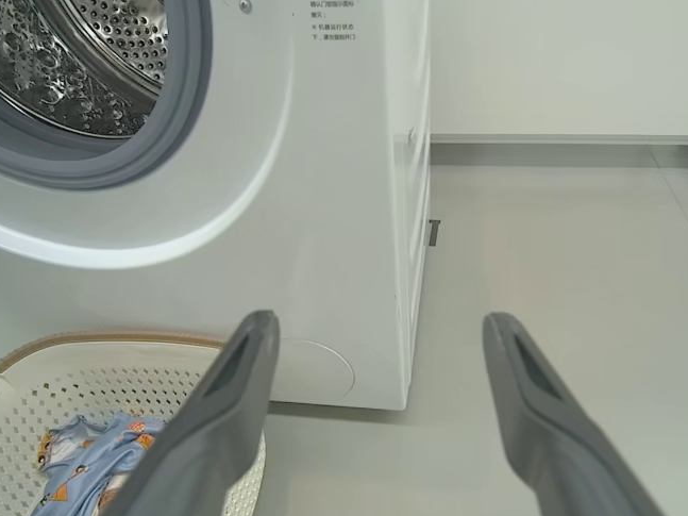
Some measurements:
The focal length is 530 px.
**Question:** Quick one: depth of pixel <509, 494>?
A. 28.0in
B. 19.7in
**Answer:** B. 19.7in

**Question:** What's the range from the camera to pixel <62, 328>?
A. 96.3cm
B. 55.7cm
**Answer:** B. 55.7cm

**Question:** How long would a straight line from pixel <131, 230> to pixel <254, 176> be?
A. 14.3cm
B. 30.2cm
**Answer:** A. 14.3cm

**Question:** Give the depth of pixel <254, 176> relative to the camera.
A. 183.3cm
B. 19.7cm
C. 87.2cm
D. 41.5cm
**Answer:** D. 41.5cm

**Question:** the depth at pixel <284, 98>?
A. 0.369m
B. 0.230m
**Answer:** A. 0.369m

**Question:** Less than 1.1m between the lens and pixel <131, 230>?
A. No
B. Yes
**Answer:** B. Yes

